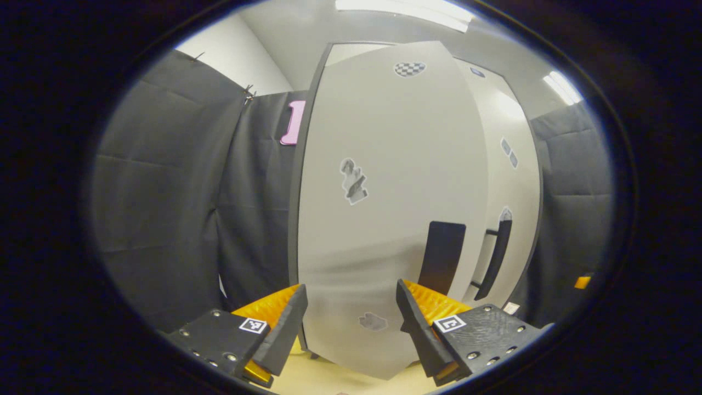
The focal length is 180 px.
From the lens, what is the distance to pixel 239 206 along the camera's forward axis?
808 millimetres

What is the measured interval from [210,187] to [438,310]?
107.0 centimetres

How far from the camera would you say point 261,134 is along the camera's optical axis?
866mm

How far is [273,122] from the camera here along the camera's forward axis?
2.875ft

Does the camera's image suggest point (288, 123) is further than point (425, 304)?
Yes

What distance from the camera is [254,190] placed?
0.824 m

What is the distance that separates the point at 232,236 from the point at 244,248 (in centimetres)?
10.7

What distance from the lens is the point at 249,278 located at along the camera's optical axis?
757 millimetres

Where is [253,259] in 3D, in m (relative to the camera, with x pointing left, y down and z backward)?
(0.520, 0.369, -0.777)

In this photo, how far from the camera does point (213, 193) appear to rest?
0.760 metres

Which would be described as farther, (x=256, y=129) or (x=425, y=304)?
(x=256, y=129)

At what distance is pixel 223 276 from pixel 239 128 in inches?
40.91

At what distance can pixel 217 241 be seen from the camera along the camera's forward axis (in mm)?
756

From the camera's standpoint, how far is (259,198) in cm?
82.1

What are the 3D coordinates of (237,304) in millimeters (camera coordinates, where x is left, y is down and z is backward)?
(702, 741, -710)

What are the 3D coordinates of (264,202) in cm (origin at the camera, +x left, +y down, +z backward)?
(44.4, 2.0, -82.0)

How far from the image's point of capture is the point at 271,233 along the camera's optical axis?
0.801 m

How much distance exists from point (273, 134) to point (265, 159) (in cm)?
17.7

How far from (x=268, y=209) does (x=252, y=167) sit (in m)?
0.283

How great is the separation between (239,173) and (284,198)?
1.119ft

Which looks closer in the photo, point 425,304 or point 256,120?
point 425,304
